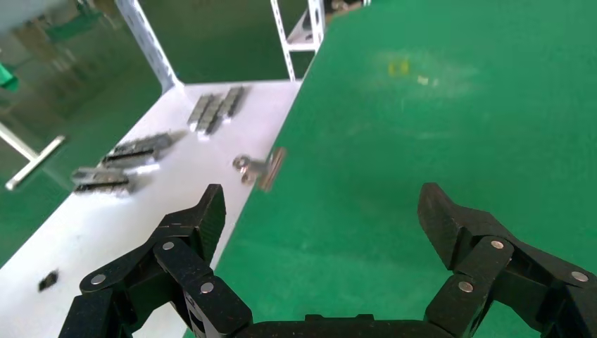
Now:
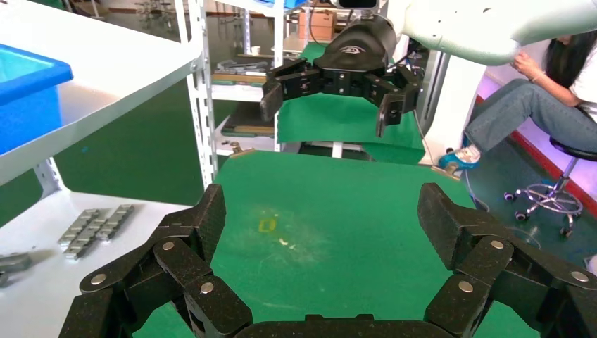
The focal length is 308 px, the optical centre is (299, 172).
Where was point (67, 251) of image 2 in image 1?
[197, 128]
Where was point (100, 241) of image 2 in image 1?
[221, 120]
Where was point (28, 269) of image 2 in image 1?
[171, 145]
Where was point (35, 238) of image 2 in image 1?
[168, 123]
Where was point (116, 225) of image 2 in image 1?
[232, 104]
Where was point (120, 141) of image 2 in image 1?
[206, 60]
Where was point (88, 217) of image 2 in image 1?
[206, 101]
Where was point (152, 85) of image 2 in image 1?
out of view
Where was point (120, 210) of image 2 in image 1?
[231, 92]
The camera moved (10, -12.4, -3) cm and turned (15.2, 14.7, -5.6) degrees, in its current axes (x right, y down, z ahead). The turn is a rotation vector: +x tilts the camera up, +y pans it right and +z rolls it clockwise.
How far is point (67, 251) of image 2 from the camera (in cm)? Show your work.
Same point in image 1: (197, 128)
Lens distortion: small
Without the rotation = (197, 128) rotated by (-15.2, -14.7, 5.6) degrees = (101, 195)
Disparity in y = 195 - 251 = -56 px
Pixels from centre = 195 - 172 = 23 px
Depth = (focal length * move down - pixels from centre * move ahead) / disparity = (308 * (-12.4) - 23 * (-3)) / (-56) = (-3819.2 - (-69)) / (-56) = -3750.2 / (-56) = 67.0 cm
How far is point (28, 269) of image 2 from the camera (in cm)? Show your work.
Same point in image 1: (171, 145)
Lens distortion: small
Without the rotation = (171, 145) rotated by (-15.2, -14.7, 5.6) degrees = (63, 211)
Disparity in y = 211 - 269 = -58 px
Pixels from centre = 211 - 172 = 39 px
Depth = (focal length * move down - pixels from centre * move ahead) / disparity = (308 * (-12.4) - 39 * (-3)) / (-58) = (-3819.2 - (-117)) / (-58) = -3702.2 / (-58) = 63.8 cm
